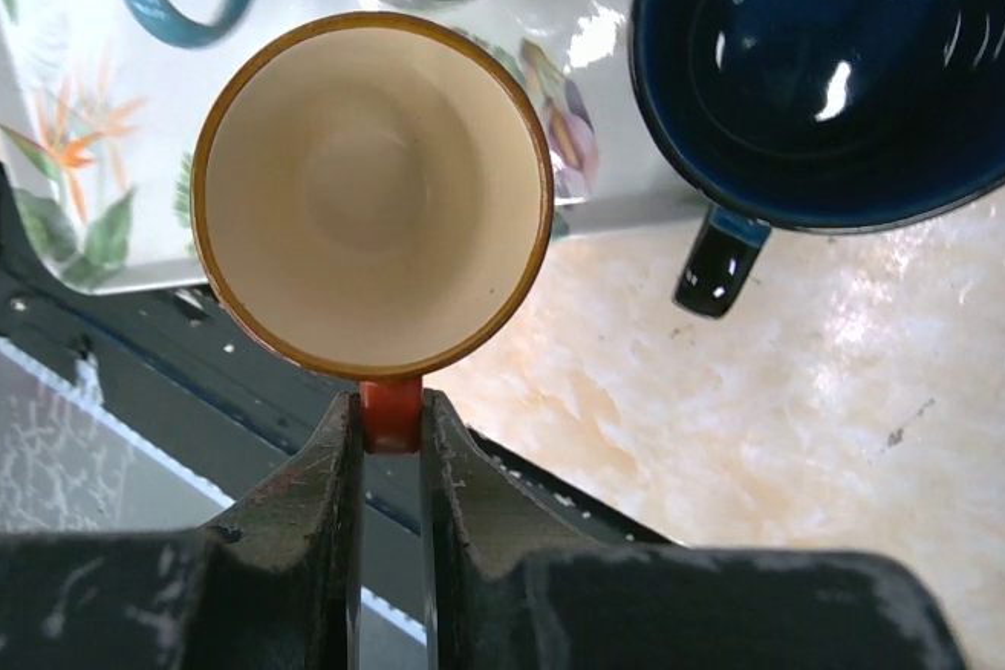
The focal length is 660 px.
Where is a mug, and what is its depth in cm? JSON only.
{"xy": [372, 181], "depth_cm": 12.9}
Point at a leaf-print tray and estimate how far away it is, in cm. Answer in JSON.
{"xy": [101, 95], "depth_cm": 34.5}
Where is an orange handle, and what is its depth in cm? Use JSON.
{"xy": [389, 398], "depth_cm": 13.1}
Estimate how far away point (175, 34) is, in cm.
21.3
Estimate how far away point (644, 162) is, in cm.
23.8
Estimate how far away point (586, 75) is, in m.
0.238
